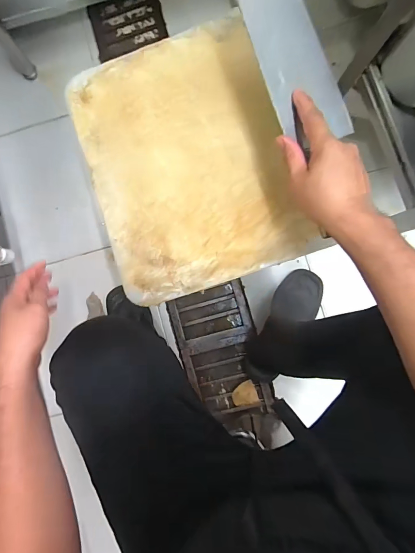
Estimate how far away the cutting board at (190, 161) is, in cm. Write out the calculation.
Edges: (144, 46), (226, 282)
Real size ≈ 37.6 cm
Size in the image = √((226 - 144)² + (282 - 46)²) = 250 px
Focal length ≈ 320 px
Depth = focal length · real size / size in the image = 320 · 37.6 / 250 = 48.1 cm
